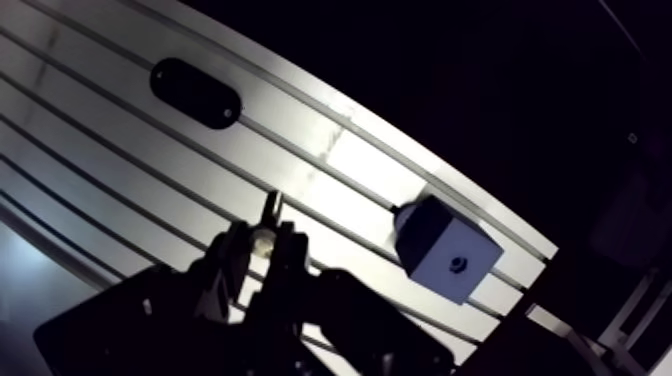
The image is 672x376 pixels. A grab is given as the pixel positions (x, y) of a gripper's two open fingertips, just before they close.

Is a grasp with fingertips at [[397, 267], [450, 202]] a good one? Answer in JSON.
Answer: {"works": true}

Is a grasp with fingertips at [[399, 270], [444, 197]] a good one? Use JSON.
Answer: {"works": true}

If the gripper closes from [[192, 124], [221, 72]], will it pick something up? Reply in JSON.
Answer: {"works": true}

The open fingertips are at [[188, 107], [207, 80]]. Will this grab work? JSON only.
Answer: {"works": false, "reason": "too_narrow"}

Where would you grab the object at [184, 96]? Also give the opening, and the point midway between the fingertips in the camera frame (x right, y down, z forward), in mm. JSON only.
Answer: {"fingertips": [[181, 121], [211, 63]], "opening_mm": 67, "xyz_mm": [-137, -106, 358]}

